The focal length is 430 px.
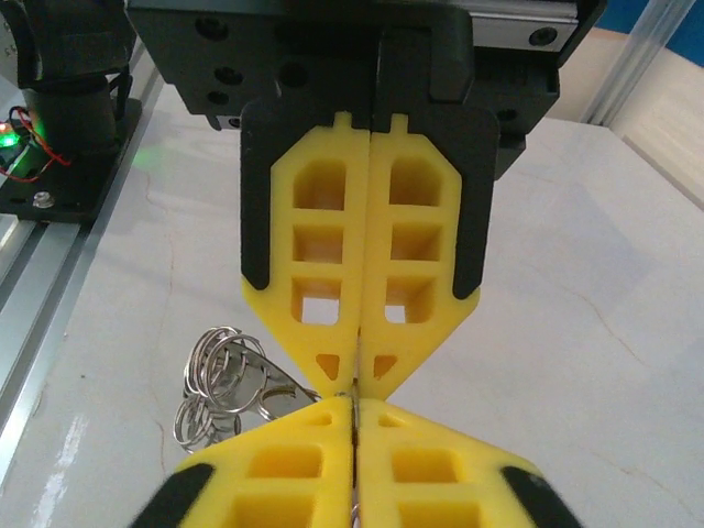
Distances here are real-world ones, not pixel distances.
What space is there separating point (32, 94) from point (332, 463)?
391 millimetres

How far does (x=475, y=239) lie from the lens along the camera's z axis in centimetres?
9.1

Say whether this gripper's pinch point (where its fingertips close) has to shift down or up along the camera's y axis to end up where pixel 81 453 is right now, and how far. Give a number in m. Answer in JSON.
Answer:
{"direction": "down", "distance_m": 0.062}

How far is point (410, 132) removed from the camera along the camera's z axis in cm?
8.7

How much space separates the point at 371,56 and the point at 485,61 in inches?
1.56

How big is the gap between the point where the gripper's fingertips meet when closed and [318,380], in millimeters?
12

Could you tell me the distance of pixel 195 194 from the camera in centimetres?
38.1

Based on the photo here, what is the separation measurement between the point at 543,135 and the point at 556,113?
17.2 centimetres

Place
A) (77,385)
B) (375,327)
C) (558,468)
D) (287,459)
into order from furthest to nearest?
(558,468), (77,385), (375,327), (287,459)

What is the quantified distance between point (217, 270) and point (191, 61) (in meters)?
0.239

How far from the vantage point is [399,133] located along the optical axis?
8.7cm

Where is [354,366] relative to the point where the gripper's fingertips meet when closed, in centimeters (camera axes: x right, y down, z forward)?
(0.0, -1.1, 0.1)

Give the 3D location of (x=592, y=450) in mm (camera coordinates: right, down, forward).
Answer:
(158, 121, 278)

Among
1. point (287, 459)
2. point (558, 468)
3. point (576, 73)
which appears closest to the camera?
point (287, 459)

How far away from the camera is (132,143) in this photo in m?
0.418

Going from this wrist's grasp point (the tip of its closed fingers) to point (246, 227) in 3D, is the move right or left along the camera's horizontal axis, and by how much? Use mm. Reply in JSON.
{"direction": "left", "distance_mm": 23}

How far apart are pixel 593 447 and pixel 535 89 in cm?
25.9

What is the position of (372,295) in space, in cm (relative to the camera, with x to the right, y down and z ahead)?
(0.5, 0.7, 9.2)

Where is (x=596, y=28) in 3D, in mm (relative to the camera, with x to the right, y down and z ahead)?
(396, -379, 687)

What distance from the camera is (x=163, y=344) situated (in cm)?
27.0

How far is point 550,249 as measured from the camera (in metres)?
0.435

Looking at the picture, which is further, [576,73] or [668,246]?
[576,73]

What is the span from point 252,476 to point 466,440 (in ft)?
0.114

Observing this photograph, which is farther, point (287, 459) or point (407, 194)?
point (407, 194)

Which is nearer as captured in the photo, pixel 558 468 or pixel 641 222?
pixel 558 468

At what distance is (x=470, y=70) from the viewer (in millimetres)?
86

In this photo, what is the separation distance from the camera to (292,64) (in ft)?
0.297
